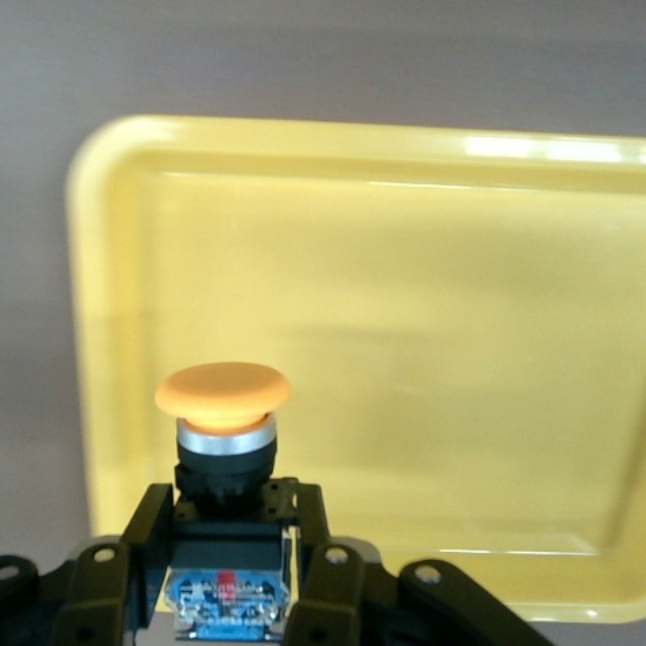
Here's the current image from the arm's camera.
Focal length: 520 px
[request] compared to the yellow tray near (473, 302), is the yellow button closer to or farther from the camera?
[reply] closer
[request] right or left: to end up in the horizontal centre of the frame, which way does the yellow tray near (473, 302) move?
[reply] left
[request] in this photo, which way does the yellow button have to slide to end up at the yellow tray near (473, 302): right or left?
[reply] right
